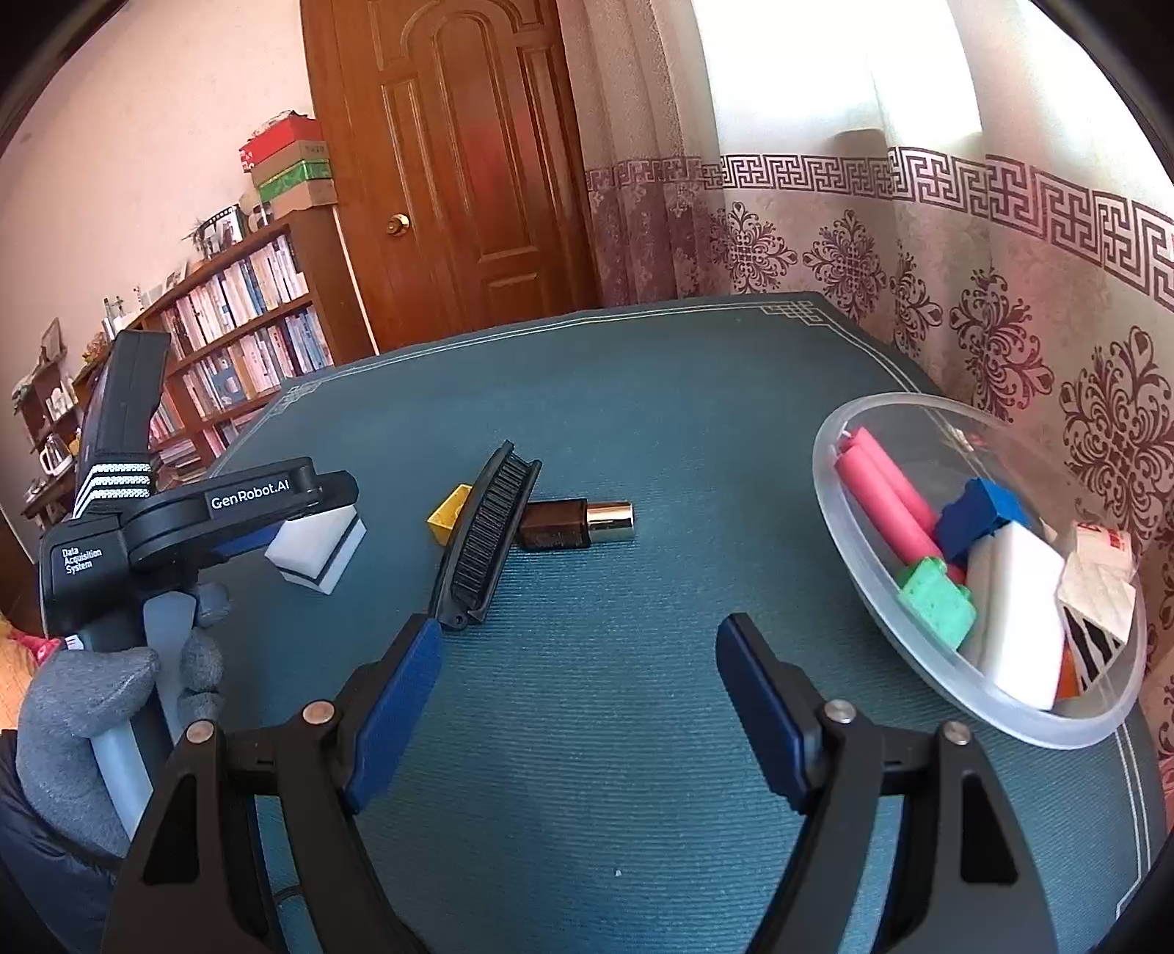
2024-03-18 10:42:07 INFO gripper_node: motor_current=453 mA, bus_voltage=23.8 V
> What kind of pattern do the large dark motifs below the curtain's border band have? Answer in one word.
Floral
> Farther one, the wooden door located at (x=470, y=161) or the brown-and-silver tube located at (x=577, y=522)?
wooden door
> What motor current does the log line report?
The log line reports a motor current of 453 mA.
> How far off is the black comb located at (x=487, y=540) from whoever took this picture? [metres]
0.214
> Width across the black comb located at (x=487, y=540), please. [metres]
0.028
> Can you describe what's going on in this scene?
A table with a dark teal cover holds a few small objects, including a black brush-like item, a brown tube and a white block, with a clear plastic bowl of colourful odds and ends on the right. Black gripper jaws with blue pads reach in from the bottom, and a gloved hand on the left holds another gripping device. Behind the table are a wooden door, a full bookshelf and patterned curtains.
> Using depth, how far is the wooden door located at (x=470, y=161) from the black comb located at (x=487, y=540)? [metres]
1.312
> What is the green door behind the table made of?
It's brown, and looks like wood.
